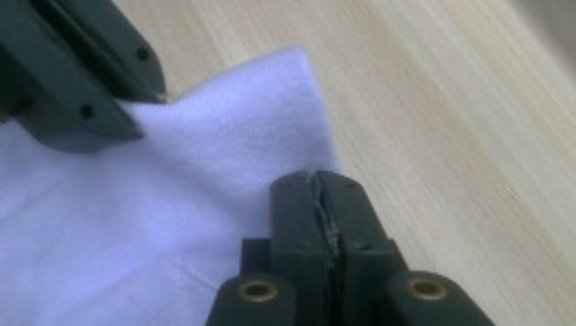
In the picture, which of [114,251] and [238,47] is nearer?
[114,251]

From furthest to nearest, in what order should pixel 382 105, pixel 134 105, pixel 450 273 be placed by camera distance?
pixel 382 105 → pixel 450 273 → pixel 134 105

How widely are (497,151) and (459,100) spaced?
0.019m

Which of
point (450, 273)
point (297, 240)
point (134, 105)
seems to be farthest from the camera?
point (450, 273)

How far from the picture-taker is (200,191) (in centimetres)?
9.5

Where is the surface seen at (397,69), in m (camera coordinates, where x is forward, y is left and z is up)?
(0.150, -0.034, 0.028)

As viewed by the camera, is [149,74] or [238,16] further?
[238,16]

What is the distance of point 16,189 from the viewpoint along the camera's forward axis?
0.112 meters

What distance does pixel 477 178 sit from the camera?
0.135 meters

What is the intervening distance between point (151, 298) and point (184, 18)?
0.098 m

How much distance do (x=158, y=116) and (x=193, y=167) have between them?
0.012 m

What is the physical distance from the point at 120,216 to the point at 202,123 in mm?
27

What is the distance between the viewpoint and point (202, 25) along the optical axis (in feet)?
0.510

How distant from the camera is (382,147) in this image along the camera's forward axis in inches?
5.44

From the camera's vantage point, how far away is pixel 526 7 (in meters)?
0.164

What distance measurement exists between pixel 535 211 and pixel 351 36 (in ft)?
0.245

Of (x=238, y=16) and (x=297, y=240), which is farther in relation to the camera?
(x=238, y=16)

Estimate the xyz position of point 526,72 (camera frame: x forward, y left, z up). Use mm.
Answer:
(152, -73, 28)

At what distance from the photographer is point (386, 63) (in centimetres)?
15.1

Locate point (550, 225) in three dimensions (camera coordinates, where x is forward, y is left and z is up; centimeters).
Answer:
(13.0, -7.0, -1.7)

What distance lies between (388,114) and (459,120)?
0.068 feet

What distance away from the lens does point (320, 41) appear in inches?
6.09

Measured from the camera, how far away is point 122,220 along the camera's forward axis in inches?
3.86
